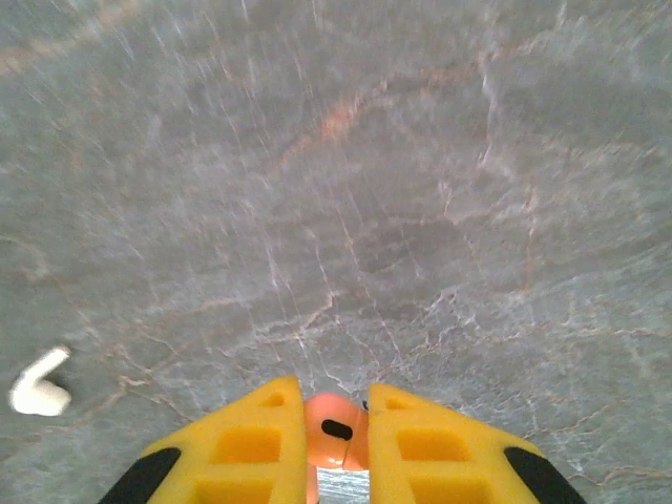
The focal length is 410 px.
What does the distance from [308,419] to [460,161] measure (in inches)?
4.89

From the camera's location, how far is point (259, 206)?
17.7 cm

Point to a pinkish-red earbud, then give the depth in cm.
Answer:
[330,441], 8.6 cm

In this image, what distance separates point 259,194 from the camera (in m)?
0.177

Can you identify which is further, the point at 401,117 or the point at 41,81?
the point at 41,81

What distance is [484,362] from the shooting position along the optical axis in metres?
0.165

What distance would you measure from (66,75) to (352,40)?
134 mm

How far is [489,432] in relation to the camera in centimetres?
6.8

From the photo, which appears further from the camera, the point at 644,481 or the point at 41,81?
the point at 41,81

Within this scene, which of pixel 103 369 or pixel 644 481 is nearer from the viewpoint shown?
pixel 644 481

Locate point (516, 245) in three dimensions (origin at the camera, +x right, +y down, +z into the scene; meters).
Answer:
(0.069, -0.001, 0.162)

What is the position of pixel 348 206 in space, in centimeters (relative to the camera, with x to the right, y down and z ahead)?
(0.3, -1.8, 17.1)

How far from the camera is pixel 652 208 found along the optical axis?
154 mm

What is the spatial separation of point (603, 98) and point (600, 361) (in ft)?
0.333

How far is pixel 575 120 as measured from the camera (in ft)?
0.516

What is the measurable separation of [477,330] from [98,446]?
18.2 cm

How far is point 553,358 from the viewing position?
0.527 ft

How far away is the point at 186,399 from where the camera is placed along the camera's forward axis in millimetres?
185
